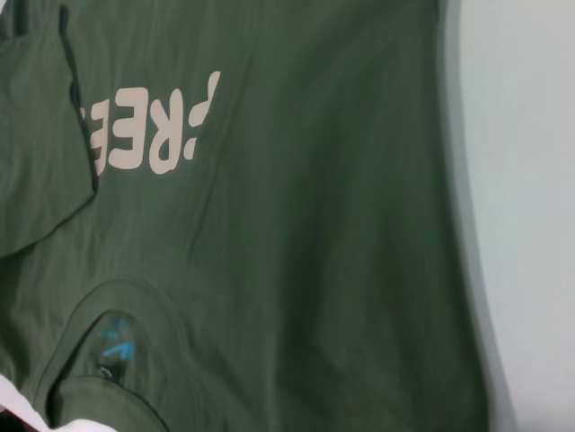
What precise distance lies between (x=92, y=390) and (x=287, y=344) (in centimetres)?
18.1

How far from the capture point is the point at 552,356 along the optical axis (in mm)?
182

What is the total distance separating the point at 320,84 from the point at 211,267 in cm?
11.5

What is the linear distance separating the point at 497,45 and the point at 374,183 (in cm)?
6.9

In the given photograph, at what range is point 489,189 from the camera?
20.0cm

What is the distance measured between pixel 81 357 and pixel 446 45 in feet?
1.023

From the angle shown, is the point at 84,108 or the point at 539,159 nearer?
the point at 539,159

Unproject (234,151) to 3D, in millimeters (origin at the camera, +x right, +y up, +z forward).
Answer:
(-31, 35, 289)

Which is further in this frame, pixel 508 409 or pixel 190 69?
pixel 190 69

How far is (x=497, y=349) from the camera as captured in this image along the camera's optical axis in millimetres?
194

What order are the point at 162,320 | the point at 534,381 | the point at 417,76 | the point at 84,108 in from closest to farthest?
the point at 534,381 < the point at 417,76 < the point at 162,320 < the point at 84,108

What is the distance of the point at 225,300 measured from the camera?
0.936ft

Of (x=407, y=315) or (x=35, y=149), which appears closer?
(x=407, y=315)

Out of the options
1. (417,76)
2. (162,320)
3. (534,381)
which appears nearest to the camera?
(534,381)

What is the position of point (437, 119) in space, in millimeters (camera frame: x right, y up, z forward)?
(57, 39, 215)

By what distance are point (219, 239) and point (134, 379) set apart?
0.370 ft

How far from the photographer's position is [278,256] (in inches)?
10.26

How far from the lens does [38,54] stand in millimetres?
460

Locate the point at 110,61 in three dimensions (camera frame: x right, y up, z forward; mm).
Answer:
(-128, 110, 388)

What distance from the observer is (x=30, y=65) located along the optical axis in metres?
0.465

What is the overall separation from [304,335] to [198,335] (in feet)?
0.253

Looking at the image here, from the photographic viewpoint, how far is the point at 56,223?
16.61 inches

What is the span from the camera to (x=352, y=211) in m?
0.235
